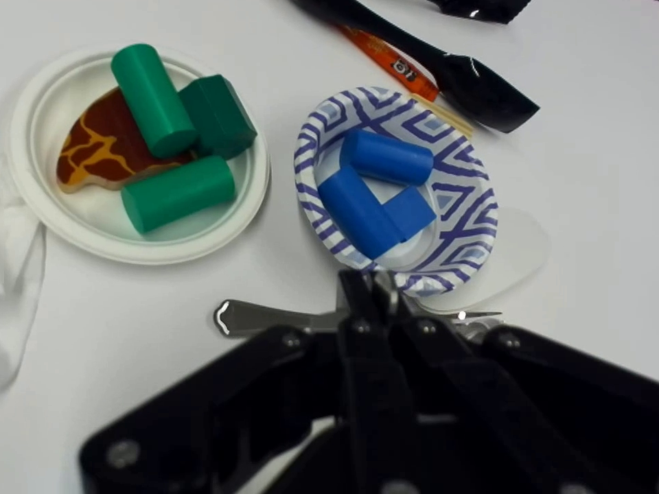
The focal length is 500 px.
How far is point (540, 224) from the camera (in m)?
0.417
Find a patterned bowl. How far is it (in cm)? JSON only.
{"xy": [369, 108], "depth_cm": 35.3}
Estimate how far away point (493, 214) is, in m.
0.333
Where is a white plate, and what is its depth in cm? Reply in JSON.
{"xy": [83, 215], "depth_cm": 28.1}
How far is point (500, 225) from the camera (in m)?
0.389
